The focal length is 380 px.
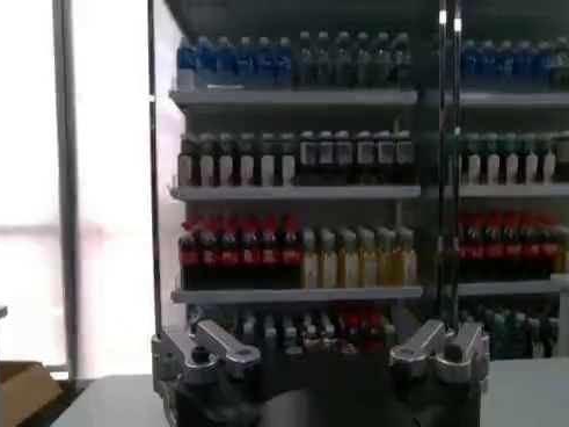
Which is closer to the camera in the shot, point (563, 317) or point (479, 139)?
point (563, 317)

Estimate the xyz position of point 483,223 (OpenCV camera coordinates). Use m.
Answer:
(0.758, 0.038, 1.433)

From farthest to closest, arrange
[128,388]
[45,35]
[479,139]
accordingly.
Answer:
[45,35], [479,139], [128,388]

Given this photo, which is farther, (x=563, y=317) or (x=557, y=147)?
(x=557, y=147)

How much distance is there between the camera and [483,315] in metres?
1.450

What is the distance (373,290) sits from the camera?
4.383 ft

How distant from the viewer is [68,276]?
6.314 feet

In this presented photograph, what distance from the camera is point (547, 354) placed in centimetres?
138.2

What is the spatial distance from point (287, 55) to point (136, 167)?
102.3cm

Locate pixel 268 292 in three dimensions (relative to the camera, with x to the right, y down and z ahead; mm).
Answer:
(-55, 274, 1315)

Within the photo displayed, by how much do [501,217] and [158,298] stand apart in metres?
1.299

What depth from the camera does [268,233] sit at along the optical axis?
1369 millimetres

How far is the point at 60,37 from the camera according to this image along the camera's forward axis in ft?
6.205

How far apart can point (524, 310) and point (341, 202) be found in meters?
0.848

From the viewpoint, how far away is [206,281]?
135.9 centimetres

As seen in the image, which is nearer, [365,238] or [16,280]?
[365,238]

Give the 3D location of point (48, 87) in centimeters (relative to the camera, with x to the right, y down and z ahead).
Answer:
(-118.5, -62.9, 193.4)

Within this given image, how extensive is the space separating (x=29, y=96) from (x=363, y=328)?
1.941 m

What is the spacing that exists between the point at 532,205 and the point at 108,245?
2.076m

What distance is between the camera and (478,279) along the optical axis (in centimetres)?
138.3

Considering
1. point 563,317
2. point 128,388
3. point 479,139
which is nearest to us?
point 128,388

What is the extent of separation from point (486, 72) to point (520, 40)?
338 millimetres

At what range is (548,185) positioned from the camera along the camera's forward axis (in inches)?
55.18
